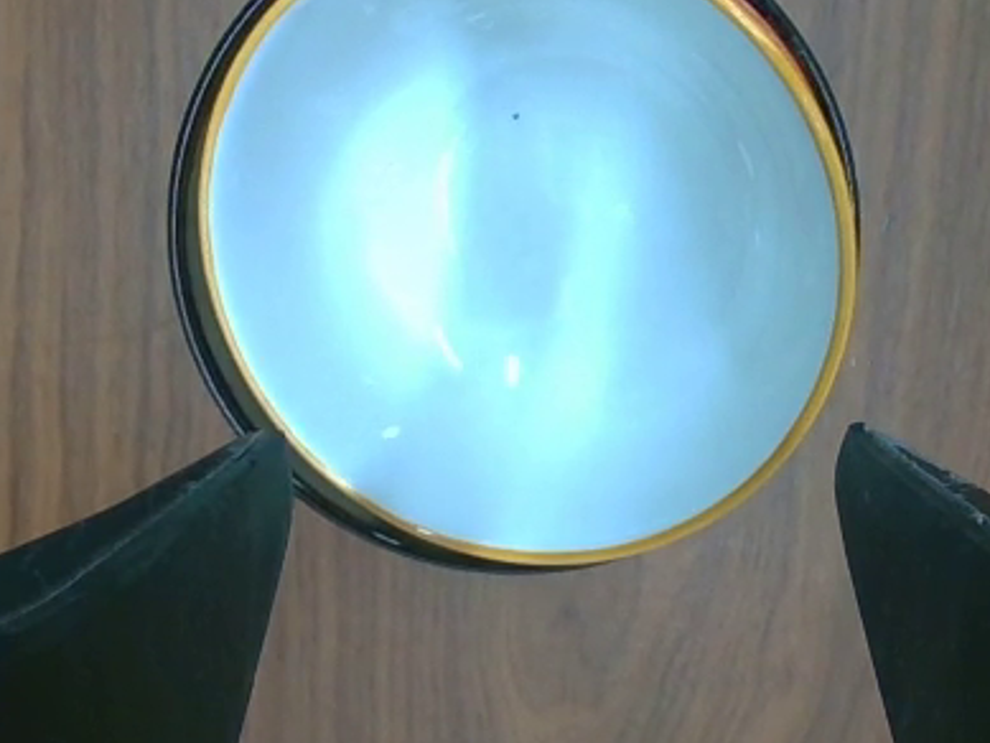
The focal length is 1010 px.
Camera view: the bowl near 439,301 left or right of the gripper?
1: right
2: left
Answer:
2
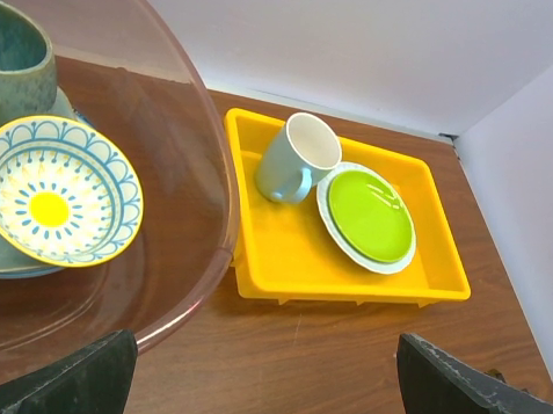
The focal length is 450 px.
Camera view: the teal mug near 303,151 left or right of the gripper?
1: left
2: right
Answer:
2
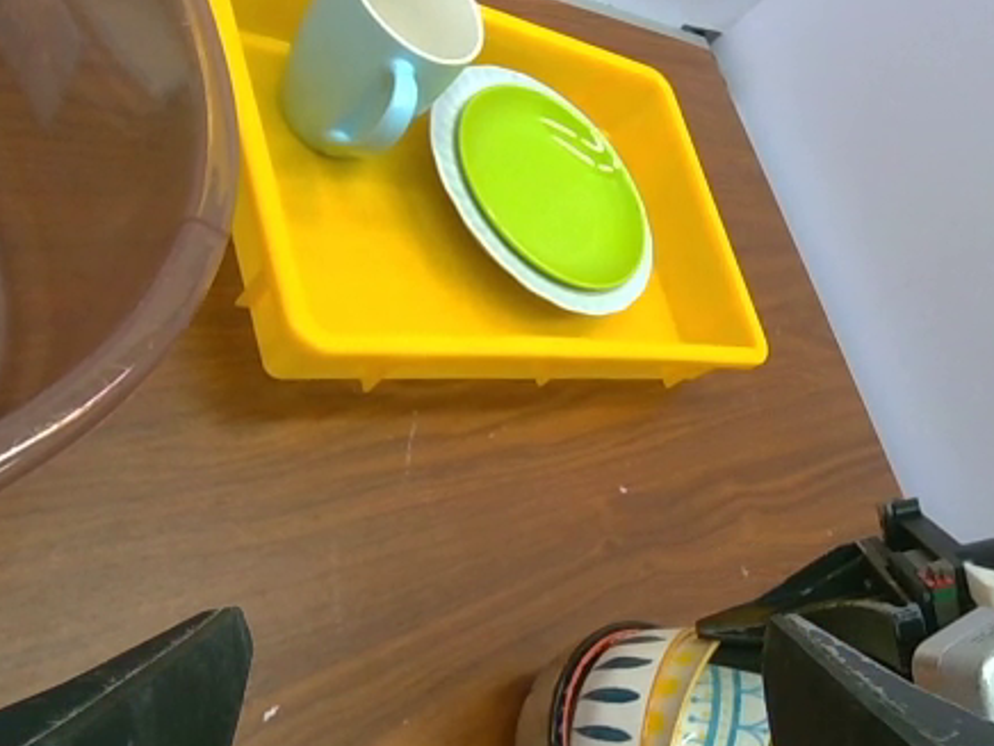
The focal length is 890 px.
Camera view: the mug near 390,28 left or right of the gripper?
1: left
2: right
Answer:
1
